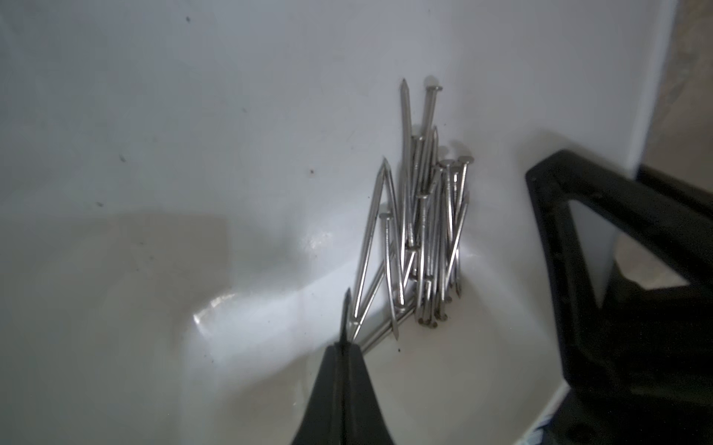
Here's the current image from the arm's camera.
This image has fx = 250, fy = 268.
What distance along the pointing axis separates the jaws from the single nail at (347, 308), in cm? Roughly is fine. 4 cm
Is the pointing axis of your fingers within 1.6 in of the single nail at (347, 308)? yes
